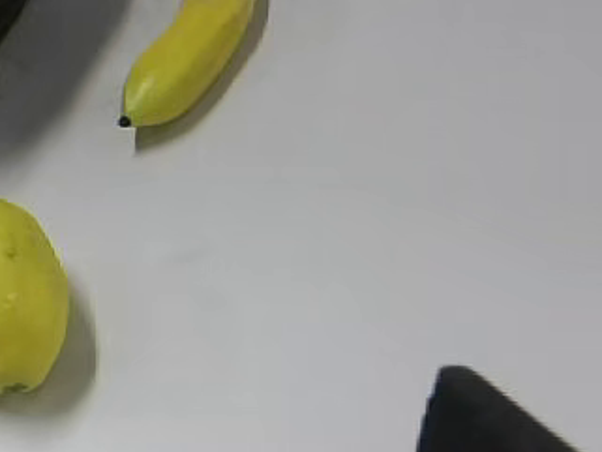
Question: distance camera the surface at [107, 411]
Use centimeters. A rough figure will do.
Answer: Around 37 cm.

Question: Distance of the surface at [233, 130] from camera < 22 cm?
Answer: No.

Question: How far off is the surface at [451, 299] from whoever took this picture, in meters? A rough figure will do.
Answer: The surface at [451, 299] sits about 0.40 m away.

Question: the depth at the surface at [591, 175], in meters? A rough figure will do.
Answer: I'd say 0.45 m.

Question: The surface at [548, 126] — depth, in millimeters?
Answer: 468 mm from the camera.

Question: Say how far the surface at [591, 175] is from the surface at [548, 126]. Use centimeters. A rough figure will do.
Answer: Looks like 4 cm.

